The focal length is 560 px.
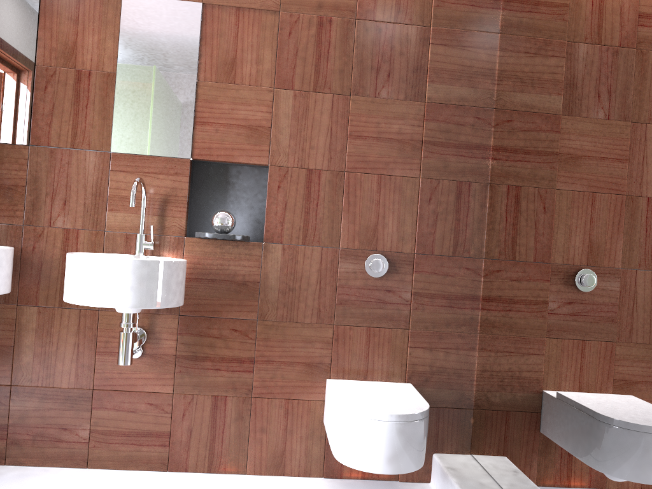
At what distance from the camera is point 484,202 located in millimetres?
2380

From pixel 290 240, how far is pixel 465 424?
3.50 ft

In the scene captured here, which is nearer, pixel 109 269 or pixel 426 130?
pixel 109 269

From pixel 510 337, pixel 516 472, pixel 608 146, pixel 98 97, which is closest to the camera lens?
pixel 608 146

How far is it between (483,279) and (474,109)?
71 cm

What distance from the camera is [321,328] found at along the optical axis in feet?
7.65

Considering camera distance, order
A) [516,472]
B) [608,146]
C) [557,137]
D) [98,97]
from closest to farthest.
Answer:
[608,146] < [557,137] < [516,472] < [98,97]

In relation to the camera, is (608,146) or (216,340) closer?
(608,146)

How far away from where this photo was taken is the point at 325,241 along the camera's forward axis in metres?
2.34

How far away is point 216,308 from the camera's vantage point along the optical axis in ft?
7.54

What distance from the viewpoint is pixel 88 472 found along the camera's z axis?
7.30 feet

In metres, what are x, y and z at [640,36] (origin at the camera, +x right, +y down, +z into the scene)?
(0.79, -0.52, 1.41)

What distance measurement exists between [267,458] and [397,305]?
825mm

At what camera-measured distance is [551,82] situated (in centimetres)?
188

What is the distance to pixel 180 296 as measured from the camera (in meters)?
2.04

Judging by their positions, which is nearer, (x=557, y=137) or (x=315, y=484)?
(x=557, y=137)

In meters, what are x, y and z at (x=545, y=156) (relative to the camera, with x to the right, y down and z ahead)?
(0.73, -0.29, 1.88)

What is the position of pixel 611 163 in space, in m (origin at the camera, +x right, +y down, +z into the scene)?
(0.76, -0.22, 1.50)

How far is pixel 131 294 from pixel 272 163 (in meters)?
0.79

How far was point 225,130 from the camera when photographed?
2305mm

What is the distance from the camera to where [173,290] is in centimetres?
199

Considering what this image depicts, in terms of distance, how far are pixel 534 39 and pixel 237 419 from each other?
6.07ft

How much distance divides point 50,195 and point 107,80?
512mm
